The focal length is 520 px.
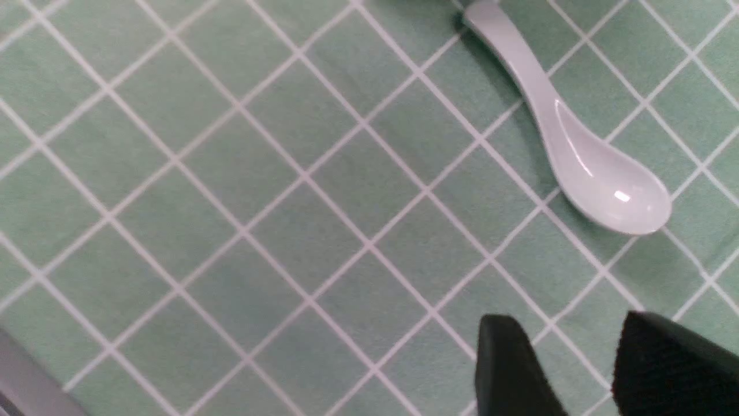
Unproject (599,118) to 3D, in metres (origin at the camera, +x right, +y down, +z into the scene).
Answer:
(0.117, -0.053, 0.281)

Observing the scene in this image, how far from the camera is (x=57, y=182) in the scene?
0.246m

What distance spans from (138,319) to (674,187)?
0.925 ft

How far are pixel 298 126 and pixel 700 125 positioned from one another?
21.8cm

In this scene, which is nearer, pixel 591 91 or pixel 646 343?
pixel 646 343

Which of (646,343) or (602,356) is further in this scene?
(602,356)

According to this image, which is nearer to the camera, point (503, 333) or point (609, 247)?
point (503, 333)

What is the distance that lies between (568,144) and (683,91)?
3.14 inches

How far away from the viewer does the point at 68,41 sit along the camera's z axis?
251mm

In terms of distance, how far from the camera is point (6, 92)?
0.246 metres

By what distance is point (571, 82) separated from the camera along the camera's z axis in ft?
0.922

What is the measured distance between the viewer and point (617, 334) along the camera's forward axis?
0.276 metres

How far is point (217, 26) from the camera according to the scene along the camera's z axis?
260mm

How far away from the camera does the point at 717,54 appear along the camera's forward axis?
293 millimetres

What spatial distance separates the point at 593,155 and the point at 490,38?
79mm

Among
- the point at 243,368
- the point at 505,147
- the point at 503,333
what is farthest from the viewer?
the point at 505,147

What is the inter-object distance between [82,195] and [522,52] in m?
0.225

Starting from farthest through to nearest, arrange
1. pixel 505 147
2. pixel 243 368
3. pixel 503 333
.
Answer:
pixel 505 147 > pixel 243 368 > pixel 503 333

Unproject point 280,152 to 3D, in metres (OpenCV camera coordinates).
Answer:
(-0.049, -0.032, 0.259)

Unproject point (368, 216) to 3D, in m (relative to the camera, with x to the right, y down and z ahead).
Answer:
(-0.006, 0.000, 0.263)

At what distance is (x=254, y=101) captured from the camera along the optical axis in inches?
10.21

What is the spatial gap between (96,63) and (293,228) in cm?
12.2

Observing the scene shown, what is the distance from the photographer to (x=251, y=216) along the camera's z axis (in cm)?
25.5
